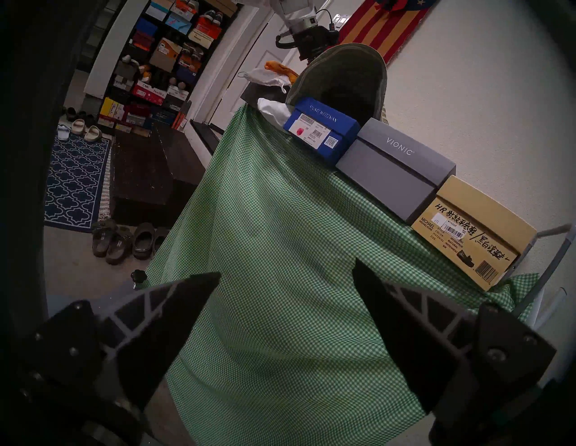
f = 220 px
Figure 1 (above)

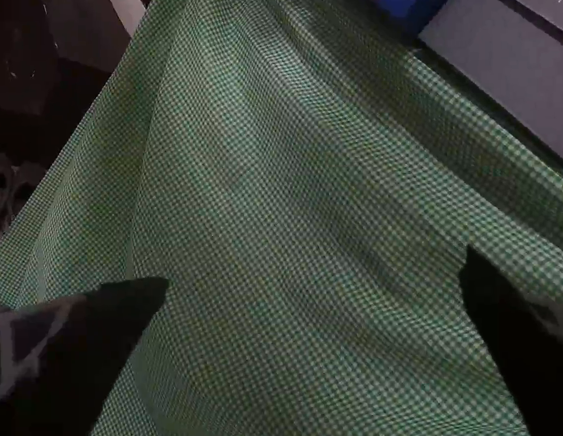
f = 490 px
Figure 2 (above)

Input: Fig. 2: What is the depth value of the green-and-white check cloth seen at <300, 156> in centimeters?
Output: about 50.3 cm
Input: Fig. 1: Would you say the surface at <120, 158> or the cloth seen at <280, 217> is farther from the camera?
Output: the surface at <120, 158>
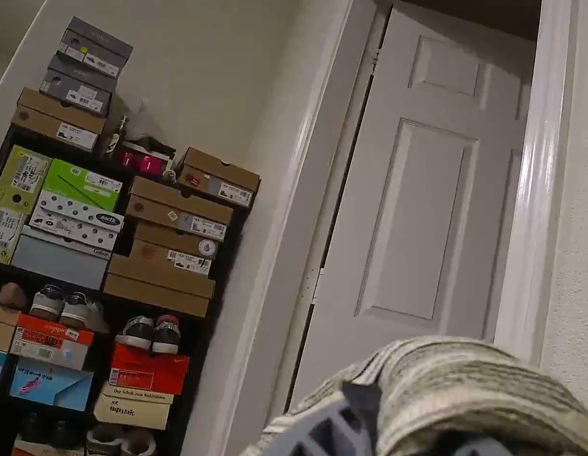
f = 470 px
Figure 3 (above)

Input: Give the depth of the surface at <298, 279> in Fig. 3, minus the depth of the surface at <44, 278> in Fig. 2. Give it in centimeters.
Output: 51.0 cm
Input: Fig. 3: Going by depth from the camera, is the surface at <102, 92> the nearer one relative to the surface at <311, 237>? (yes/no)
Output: no
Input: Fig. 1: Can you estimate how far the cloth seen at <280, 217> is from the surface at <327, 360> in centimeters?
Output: about 31.2 cm
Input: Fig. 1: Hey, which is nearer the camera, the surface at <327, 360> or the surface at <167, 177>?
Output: the surface at <327, 360>
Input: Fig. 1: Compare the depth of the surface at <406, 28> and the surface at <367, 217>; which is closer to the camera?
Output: the surface at <367, 217>
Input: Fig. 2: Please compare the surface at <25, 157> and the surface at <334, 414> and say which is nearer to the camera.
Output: the surface at <334, 414>
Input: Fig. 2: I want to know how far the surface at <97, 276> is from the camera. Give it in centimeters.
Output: about 69.0 cm
